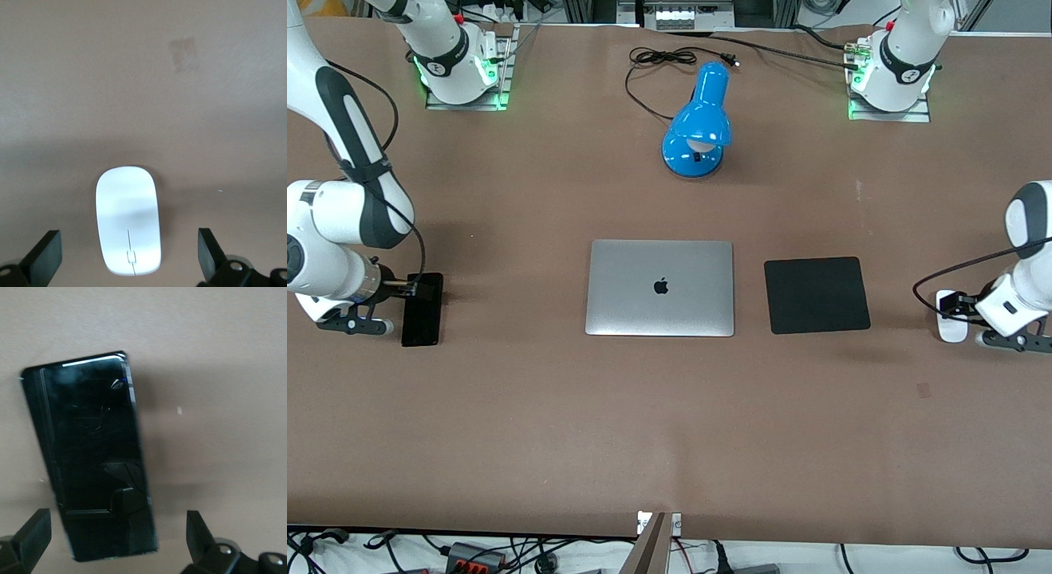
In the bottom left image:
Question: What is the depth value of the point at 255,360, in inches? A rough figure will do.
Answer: 6in.

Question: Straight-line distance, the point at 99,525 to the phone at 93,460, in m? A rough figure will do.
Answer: 0.05m.

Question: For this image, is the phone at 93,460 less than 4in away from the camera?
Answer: No.

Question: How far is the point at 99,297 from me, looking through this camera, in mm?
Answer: 143mm.

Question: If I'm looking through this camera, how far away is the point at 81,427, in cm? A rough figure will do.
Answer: 15cm.

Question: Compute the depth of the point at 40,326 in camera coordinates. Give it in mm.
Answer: 145mm.

